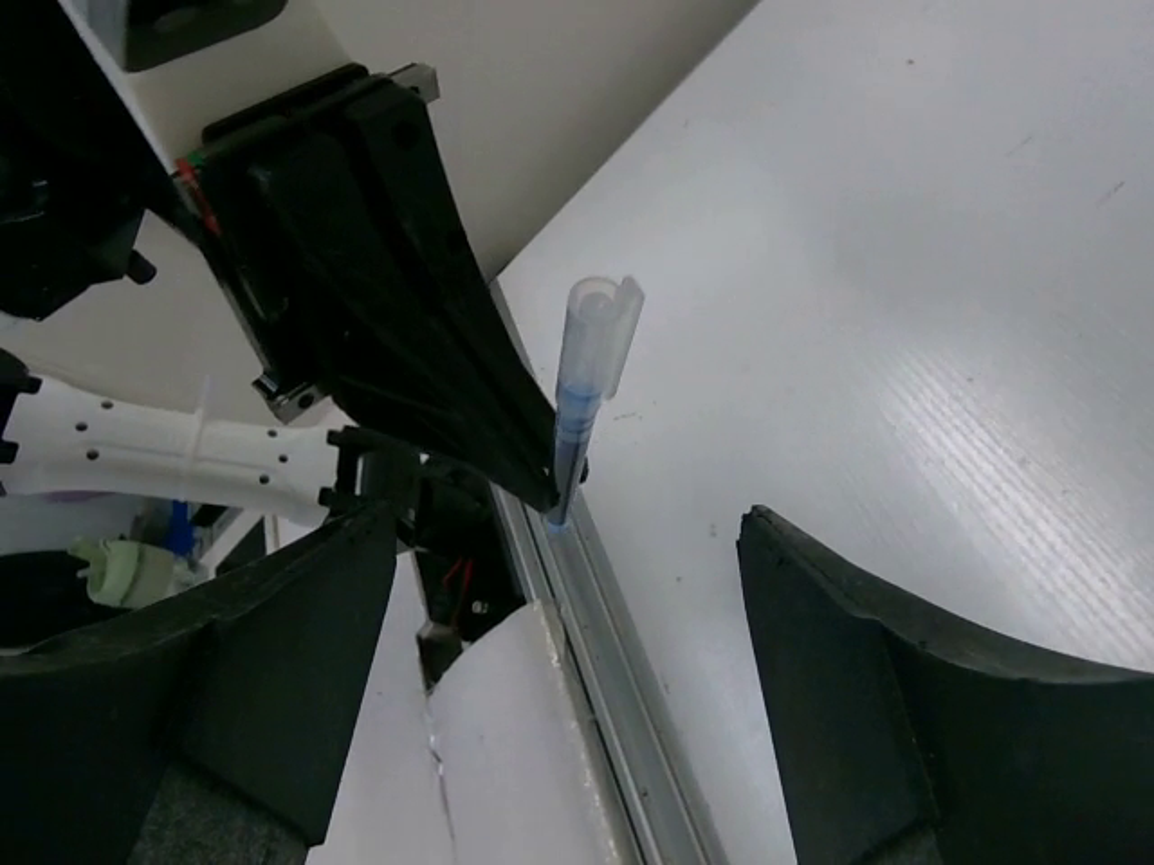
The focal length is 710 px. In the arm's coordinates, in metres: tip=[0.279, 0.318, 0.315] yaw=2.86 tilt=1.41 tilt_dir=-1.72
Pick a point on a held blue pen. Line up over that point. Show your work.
Held blue pen: pixel (586, 388)
Spot straight below the gripper: (957, 683)
Offset right in the image ≈ 0.007 m, ignoring height (the point only appears left of the landing spot because of the viewpoint)
Offset up in the image ≈ 0.028 m
Image right, in the arm's axes = (cos(yaw), sin(yaw)) = (cos(2.86), sin(2.86)) = (-0.961, 0.278)
Image up, in the arm's axes = (-sin(yaw), cos(yaw)) = (-0.278, -0.961)
Move = offset right * image right + offset up * image up = 0.007 * (-0.961, 0.278) + 0.028 * (-0.278, -0.961) = (-0.015, -0.025) m
New position = tip + move = (0.279, 0.318) + (-0.015, -0.025) = (0.264, 0.293) m
Length of the move = sqrt((-0.015)^2 + (-0.025)^2) = 0.029 m
Lined up to begin with (within 0.02 m)? 0.029 >= 0.02, so no
